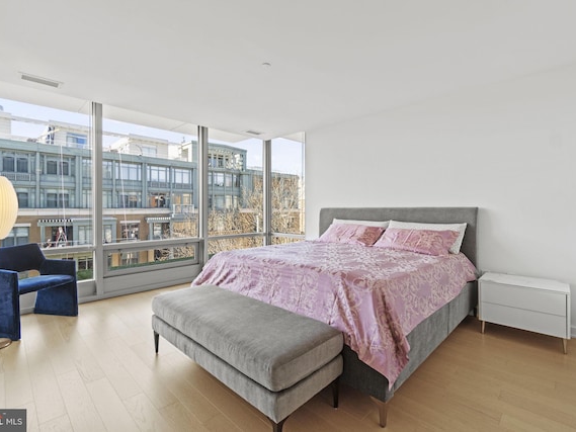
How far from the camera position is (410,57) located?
2.56 m

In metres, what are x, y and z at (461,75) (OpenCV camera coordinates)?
(1.69, -1.38, 2.92)

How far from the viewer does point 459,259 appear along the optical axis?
2.92 metres

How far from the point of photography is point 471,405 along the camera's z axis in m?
1.77

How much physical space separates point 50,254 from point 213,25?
10.5ft

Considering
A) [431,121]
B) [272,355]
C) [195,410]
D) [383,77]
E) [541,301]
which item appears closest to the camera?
[272,355]

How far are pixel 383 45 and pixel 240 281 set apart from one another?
2.27 metres

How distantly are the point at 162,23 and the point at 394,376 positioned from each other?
107 inches

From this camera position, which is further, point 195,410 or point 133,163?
point 133,163

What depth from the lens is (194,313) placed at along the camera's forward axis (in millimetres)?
1939

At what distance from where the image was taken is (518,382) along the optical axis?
6.59 feet

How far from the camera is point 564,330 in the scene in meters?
2.41

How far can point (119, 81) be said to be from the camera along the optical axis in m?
2.98

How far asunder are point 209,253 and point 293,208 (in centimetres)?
167

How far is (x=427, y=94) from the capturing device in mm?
3440

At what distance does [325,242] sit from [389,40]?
89.8 inches

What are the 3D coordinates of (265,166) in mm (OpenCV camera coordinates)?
(-432, -946, 5608)

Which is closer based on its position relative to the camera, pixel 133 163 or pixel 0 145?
pixel 0 145

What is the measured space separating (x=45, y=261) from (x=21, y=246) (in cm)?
26

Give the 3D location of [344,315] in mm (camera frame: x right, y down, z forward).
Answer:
(342, 604, 1796)

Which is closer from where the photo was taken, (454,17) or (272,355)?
(272,355)

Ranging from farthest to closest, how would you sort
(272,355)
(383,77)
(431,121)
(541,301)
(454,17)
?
(431,121) > (383,77) > (541,301) > (454,17) > (272,355)

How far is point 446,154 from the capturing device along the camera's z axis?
349 centimetres
